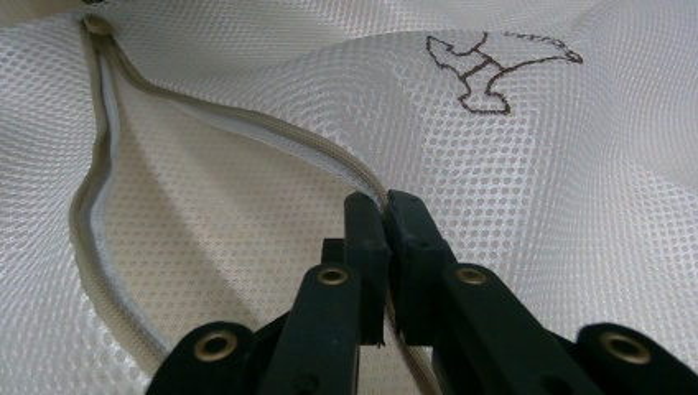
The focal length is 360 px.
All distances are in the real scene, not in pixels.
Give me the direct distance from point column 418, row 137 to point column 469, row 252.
approx. 45 mm

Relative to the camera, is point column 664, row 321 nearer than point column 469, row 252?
nope

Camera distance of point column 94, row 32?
approx. 189 mm

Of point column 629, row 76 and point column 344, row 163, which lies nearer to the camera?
point column 344, row 163

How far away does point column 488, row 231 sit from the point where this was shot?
approx. 125 mm

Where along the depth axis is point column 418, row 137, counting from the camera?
approx. 130 mm

